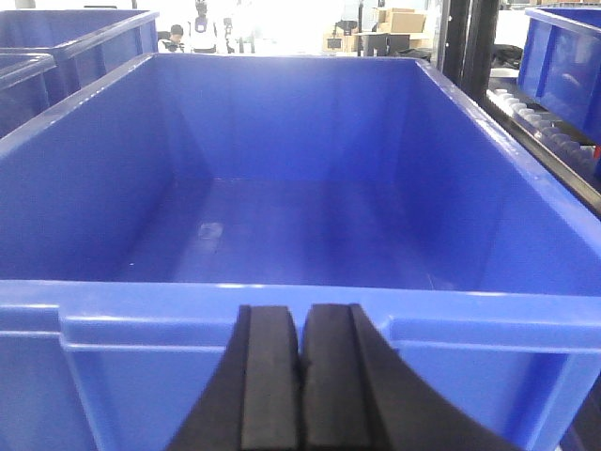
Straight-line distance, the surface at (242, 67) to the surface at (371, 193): 9 in.
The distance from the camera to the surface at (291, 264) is 19 in.
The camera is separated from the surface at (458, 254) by 15 in.
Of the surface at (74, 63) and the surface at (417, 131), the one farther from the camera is the surface at (74, 63).
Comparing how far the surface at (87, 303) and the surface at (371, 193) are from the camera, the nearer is the surface at (87, 303).
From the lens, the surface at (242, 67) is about 23 in away.
